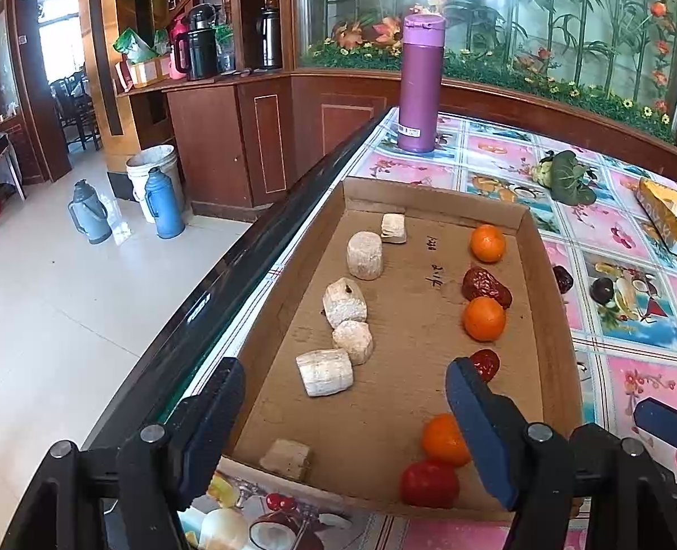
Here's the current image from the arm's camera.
Seen from the camera, the spot at pixel (145, 191) lies at a depth of 59.1 inches.
Seen from the camera, the spot at pixel (284, 308) lies at a depth of 10.0 inches.
Seen from the camera, the spot at pixel (593, 211) lies at a depth of 15.7 inches.
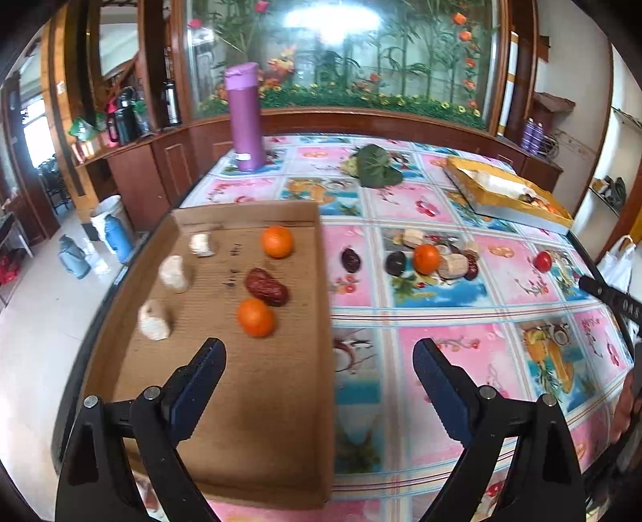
Seen from the camera, the spot at pixel (212, 420) lies at a depth of 5.9 inches.
Seen from the camera, the spot at pixel (159, 161) lies at a depth of 43.7 inches.
Seen from the camera, the spot at pixel (149, 311) lies at a depth of 7.2 inches.
